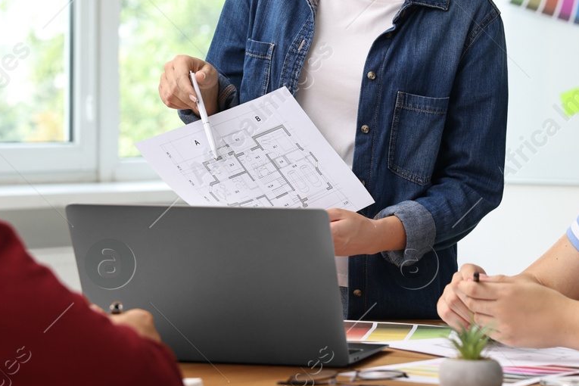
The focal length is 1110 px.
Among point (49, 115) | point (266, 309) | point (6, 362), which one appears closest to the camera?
point (6, 362)

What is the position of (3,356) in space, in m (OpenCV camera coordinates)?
(-0.22, 0.13, 0.87)

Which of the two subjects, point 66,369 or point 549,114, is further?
point 549,114

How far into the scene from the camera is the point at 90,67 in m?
3.50

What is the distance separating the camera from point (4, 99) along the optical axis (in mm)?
3267

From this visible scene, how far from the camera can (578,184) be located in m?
3.58

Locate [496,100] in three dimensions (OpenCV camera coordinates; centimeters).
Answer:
(35, -16, 188)

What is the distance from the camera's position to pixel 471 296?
1499 millimetres

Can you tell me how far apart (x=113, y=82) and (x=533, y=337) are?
2322mm

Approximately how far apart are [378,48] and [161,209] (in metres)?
0.67

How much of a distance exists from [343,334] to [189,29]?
256 centimetres

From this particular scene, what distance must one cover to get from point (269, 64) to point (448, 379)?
33.7 inches

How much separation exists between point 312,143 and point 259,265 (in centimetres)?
41

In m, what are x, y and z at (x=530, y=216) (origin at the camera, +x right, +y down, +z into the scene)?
(0.79, 0.08, 3.66)

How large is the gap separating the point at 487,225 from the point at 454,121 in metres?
1.87

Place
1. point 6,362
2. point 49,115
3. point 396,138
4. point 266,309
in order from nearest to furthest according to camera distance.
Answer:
point 6,362
point 266,309
point 396,138
point 49,115

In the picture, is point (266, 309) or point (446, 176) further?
point (446, 176)

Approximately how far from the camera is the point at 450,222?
180 centimetres

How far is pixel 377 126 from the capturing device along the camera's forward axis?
6.15ft

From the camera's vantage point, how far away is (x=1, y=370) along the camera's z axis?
0.88 metres

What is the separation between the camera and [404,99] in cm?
187

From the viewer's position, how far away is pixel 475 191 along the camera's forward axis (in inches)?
73.3

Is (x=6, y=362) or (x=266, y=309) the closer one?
(x=6, y=362)
